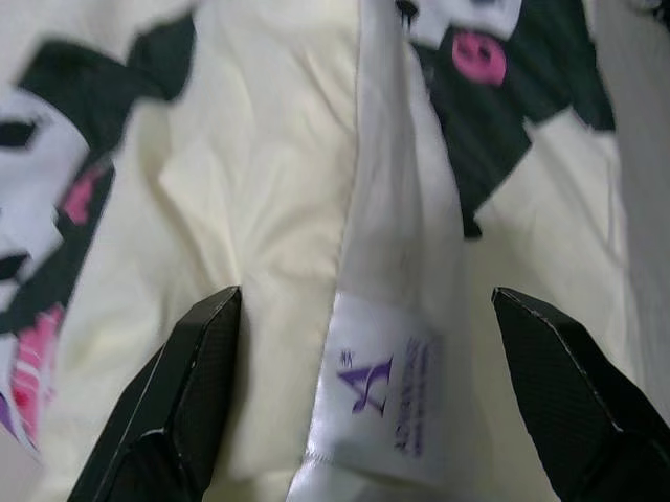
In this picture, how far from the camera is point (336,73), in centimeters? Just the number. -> 13.1
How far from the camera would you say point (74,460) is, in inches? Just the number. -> 3.7
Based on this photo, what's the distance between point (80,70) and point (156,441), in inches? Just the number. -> 9.6
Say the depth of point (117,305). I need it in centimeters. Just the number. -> 11.3
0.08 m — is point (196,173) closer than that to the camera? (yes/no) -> No.
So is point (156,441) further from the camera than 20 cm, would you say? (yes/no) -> No.
